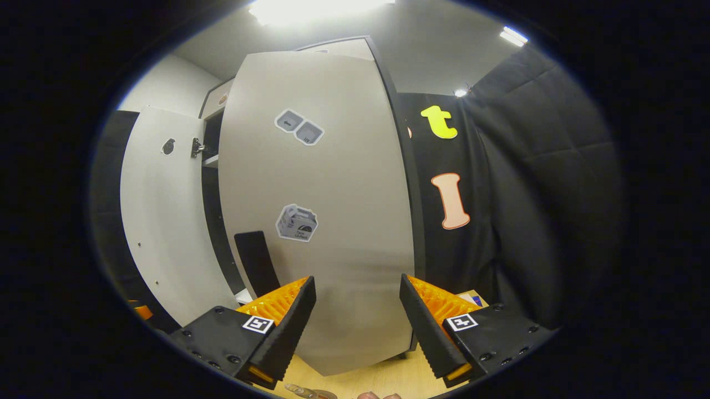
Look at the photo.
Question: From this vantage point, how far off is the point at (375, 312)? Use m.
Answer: approx. 0.275 m

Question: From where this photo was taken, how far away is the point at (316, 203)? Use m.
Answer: approx. 0.261 m

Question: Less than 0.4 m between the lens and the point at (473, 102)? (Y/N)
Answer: N

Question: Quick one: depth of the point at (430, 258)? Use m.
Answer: approx. 0.775 m

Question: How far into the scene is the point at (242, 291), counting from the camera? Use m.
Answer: approx. 0.425 m

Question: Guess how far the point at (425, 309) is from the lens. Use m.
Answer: approx. 0.084 m

